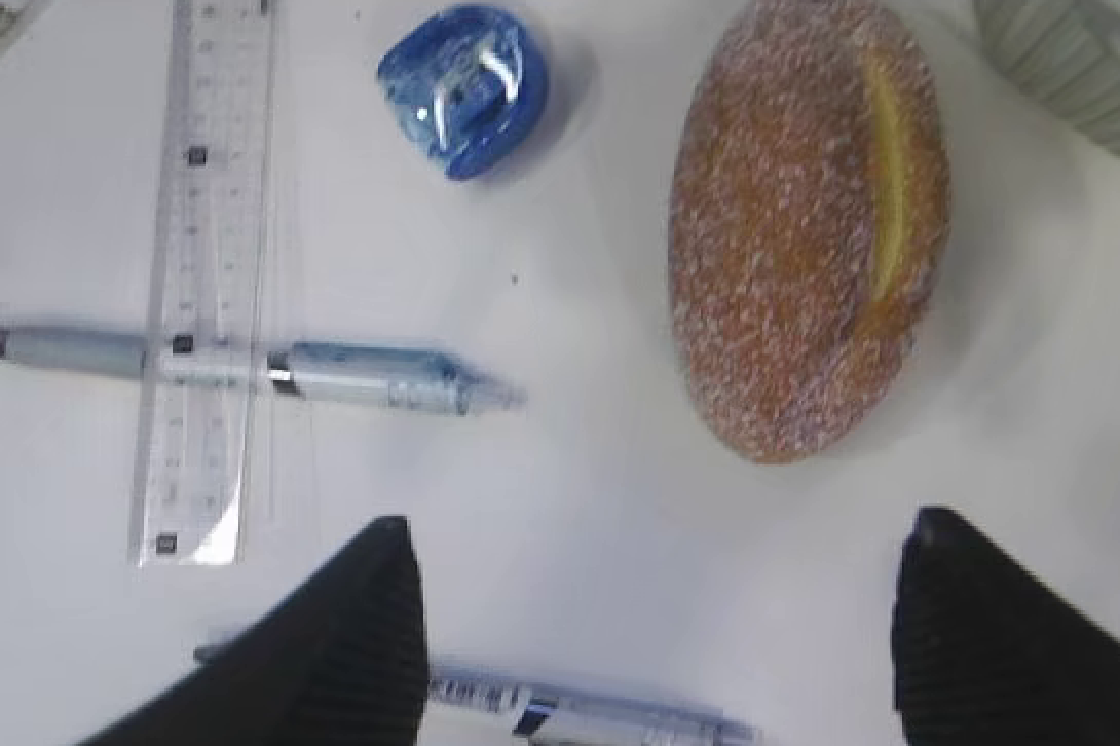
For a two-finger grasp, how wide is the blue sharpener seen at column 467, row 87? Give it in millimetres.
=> 41 mm
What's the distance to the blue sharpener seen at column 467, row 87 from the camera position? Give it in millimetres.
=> 256 mm
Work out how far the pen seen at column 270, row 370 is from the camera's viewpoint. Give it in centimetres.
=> 26.8 cm
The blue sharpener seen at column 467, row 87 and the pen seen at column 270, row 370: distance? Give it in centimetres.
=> 9.1 cm
